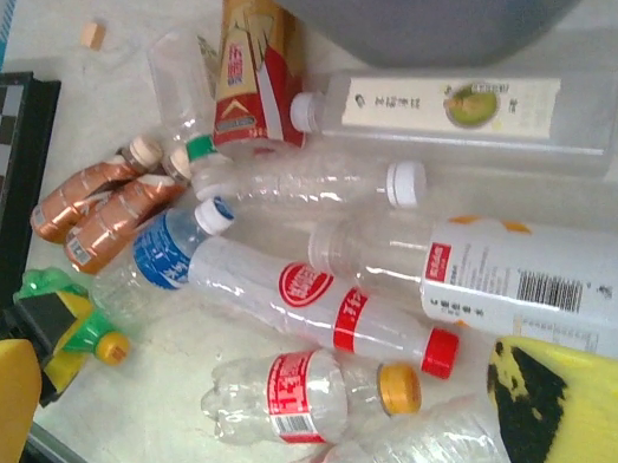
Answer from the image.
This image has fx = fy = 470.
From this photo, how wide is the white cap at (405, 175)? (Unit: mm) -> 27
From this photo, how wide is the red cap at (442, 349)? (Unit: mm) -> 18
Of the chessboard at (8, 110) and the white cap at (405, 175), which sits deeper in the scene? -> chessboard
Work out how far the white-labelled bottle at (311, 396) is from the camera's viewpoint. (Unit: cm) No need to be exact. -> 30
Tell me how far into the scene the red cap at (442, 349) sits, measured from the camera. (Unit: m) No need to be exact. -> 0.29
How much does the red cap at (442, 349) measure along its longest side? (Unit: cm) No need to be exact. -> 3
